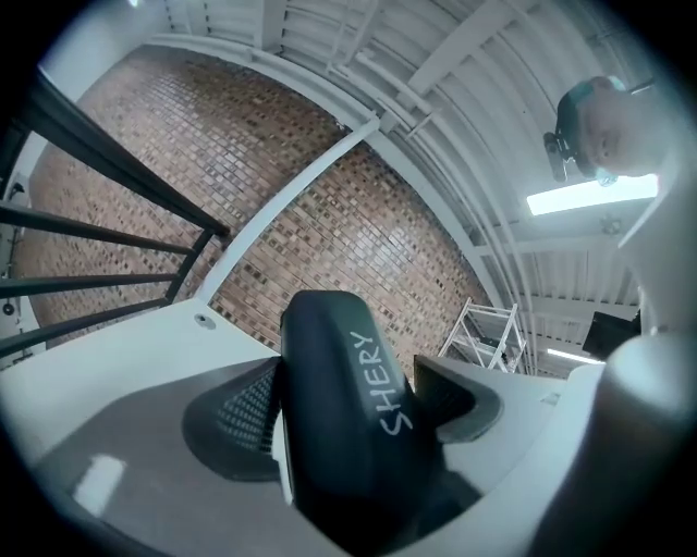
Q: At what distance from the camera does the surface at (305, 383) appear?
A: The depth is 3.0 inches.
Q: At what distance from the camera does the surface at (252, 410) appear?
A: The depth is 2.4 inches.
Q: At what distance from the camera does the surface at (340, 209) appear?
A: The depth is 48.0 inches.
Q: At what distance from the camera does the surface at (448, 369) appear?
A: The depth is 2.8 inches.
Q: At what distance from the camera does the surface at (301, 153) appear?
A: The depth is 43.5 inches.
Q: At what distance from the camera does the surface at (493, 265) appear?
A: The depth is 75.8 inches.
